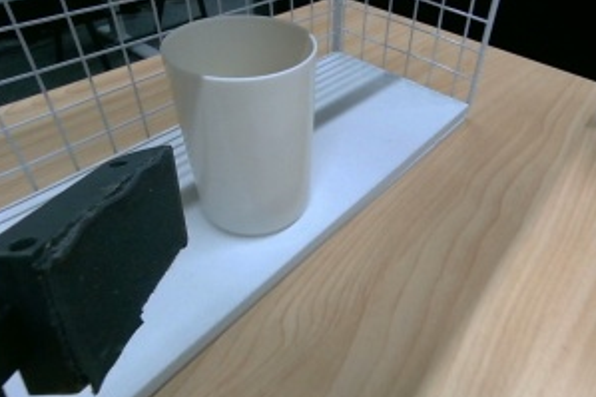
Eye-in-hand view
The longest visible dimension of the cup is 11.8 centimetres.
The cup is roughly 6.2 centimetres across.
